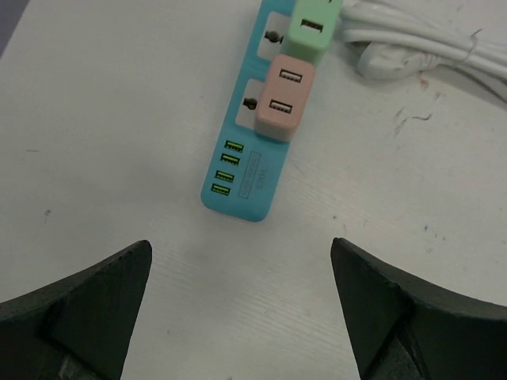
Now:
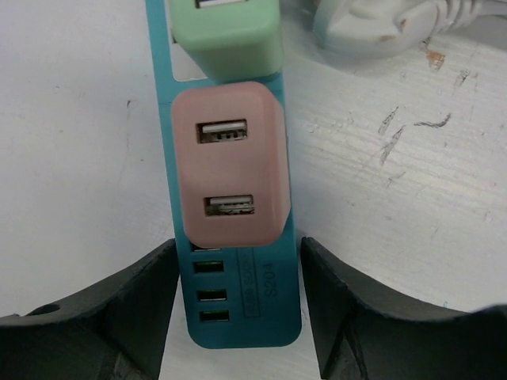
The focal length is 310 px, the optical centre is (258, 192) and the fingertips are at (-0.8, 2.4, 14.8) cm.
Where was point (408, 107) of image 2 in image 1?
[409, 108]
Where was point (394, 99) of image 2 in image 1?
[401, 103]
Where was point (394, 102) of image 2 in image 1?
[401, 105]
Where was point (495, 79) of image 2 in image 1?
[452, 98]
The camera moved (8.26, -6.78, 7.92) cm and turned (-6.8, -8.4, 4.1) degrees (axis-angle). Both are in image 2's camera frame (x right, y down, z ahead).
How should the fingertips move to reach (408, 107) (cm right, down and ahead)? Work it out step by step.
Same point in image 1: (409, 108)
Lens distortion: small
Without the rotation = (409, 108) rotated by (6.8, 8.4, -4.1) degrees = (470, 43)
Disparity in y = 43 − 107 = -64 px
Pixels from centre = 43 − 192 = -149 px
Depth = (focal length × move down − pixels from centre × move ahead) / disparity = (310 × (-6.78) − (-149) × 7.92) / (-64) = (-2101.8 − (-1180.08)) / (-64) = -921.72 / (-64) = 14.4 cm
Right of the camera = (x − centre x) × depth / focal length = (408 − 258) × 14.4 / 310 = 7.0 cm
Down from the camera = (y − centre y) × depth / focal length = (107 − 192) × 14.4 / 310 = -3.9 cm
Offset = (right, down, depth) − fingertips = (7.0, -3.9, 14.4) − (-0.8, 2.4, 14.8) = (7.8, -6.3, -0.4) cm
Between the fingers? no
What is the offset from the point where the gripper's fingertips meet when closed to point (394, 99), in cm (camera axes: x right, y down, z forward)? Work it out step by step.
Same point in image 1: (401, 103)
Lens distortion: small
Without the rotation = (401, 103) rotated by (6.8, 8.4, -4.1) degrees = (460, 38)
Disparity in x = 460 − 394 = 66 px
Pixels from centre = 460 − 258 = 202 px
Depth = (focal length × move right − pixels from centre × move ahead) / disparity = (310 × 8.26 − 202 × 7.92) / 66 = (2560.6 − 1599.84) / 66 = 960.76 / 66 = 14.6 cm
Right of the camera = (x − centre x) × depth / focal length = (394 − 258) × 14.6 / 310 = 6.4 cm
Down from the camera = (y − centre y) × depth / focal length = (99 − 192) × 14.6 / 310 = -4.4 cm
Offset = (right, down, depth) − fingertips = (6.4, -4.4, 14.6) − (-0.8, 2.4, 14.8) = (7.2, -6.8, -0.2) cm
Between the fingers? no
